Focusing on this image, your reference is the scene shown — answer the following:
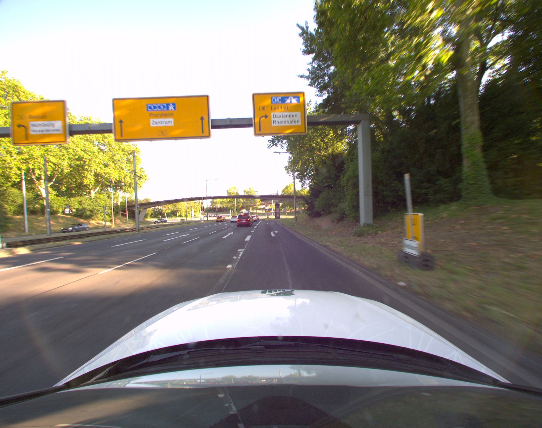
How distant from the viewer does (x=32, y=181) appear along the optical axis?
3653 cm

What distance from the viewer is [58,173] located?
127 ft

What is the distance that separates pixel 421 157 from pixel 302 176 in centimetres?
2285

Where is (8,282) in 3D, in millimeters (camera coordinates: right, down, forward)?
(-7059, 1828, 5384)

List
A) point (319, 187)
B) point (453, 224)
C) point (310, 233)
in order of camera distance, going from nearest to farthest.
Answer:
point (453, 224)
point (310, 233)
point (319, 187)

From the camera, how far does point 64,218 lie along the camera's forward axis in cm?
4150

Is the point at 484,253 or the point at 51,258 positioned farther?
the point at 51,258

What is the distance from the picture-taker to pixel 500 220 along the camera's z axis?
5.86m

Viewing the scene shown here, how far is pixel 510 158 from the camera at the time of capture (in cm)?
839

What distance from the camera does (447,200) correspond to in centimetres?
938

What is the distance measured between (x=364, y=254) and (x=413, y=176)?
7.05m

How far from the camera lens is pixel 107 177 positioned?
51780 mm

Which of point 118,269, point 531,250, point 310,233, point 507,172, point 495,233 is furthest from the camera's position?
point 310,233

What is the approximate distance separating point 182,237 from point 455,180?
1682cm

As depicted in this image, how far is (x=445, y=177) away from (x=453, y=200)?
5.87 feet

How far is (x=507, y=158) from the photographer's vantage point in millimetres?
8591

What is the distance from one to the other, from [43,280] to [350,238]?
10.5 metres

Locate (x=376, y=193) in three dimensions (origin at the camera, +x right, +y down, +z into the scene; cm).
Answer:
(685, -128, 1359)

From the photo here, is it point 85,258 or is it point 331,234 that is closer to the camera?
point 85,258

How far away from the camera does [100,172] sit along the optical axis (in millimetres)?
45079

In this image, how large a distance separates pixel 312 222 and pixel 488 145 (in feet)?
45.7

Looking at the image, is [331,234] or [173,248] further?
[331,234]

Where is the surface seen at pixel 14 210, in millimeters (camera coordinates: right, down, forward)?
(-45058, -315, 35041)
